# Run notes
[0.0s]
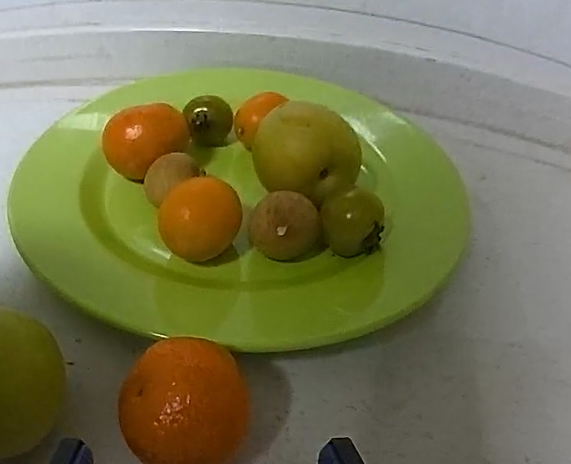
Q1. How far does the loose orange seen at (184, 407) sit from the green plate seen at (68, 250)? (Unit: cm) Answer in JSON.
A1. {"value_cm": 9.9}

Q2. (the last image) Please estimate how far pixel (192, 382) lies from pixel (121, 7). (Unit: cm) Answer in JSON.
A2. {"value_cm": 29.9}

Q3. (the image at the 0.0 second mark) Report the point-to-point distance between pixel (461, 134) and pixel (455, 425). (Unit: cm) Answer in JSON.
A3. {"value_cm": 22.7}

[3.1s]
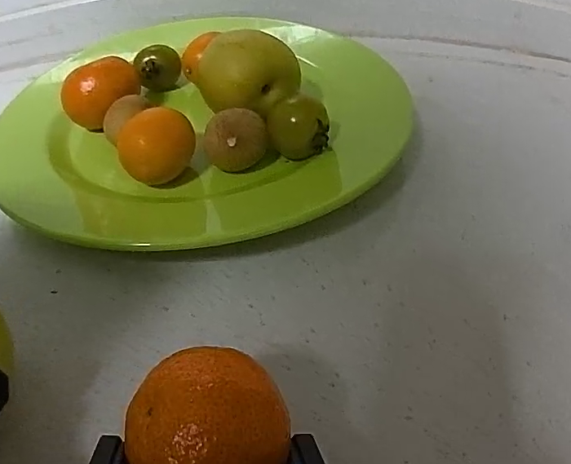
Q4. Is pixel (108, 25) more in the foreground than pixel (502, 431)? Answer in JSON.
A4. {"value": false}

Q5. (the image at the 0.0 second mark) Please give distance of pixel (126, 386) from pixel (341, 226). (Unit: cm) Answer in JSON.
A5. {"value_cm": 10.8}

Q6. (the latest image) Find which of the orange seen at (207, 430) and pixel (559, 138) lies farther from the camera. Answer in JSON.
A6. {"value": "pixel (559, 138)"}

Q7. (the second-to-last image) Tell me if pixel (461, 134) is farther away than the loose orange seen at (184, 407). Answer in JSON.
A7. {"value": true}

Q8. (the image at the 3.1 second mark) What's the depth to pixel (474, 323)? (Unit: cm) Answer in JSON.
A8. {"value_cm": 17.5}

